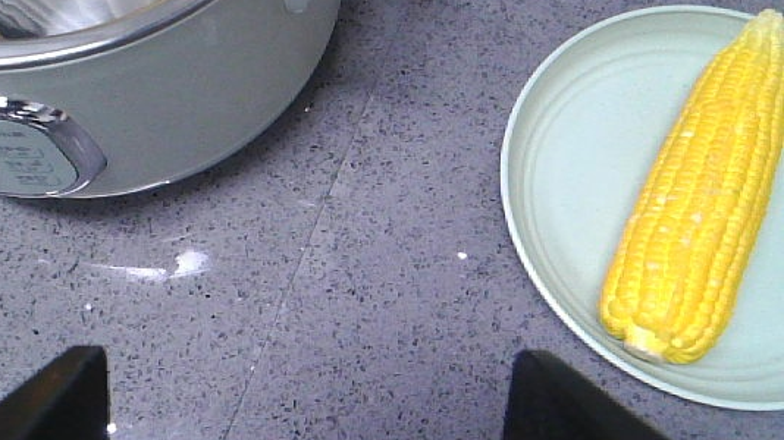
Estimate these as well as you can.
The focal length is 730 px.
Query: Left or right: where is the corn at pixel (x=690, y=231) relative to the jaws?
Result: Right
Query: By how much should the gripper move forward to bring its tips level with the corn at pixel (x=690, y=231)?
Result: 18 cm
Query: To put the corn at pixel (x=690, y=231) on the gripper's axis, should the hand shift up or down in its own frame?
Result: Down
